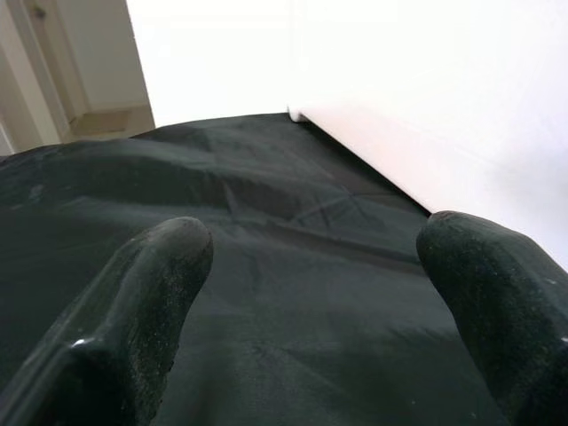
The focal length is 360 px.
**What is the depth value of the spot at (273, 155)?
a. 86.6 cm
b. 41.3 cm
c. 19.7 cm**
b. 41.3 cm

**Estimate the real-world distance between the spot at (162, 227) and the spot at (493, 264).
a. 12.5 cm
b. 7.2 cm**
b. 7.2 cm

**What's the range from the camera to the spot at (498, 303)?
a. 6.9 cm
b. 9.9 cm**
a. 6.9 cm

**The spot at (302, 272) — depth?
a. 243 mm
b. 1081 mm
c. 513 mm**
a. 243 mm

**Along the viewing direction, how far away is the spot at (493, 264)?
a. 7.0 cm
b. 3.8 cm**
a. 7.0 cm

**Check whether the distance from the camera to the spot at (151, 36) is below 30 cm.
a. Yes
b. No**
b. No

